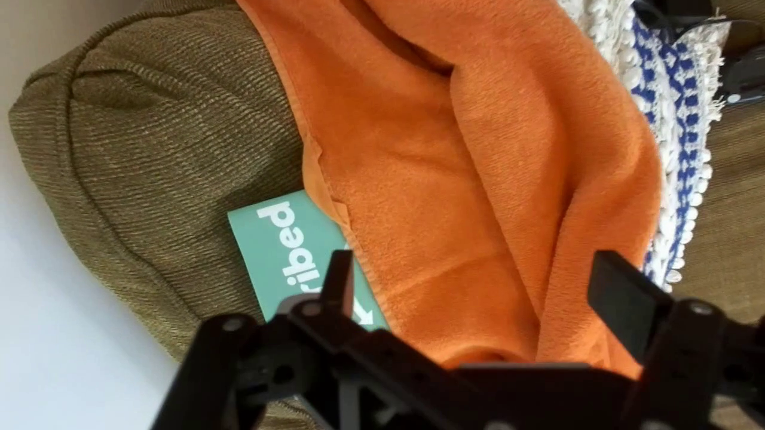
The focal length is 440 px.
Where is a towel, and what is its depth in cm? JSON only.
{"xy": [482, 177], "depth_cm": 30.5}
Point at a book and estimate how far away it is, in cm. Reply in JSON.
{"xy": [288, 236], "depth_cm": 33.6}
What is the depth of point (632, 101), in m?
0.283
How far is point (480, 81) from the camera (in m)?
0.286
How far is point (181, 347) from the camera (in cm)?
38.0
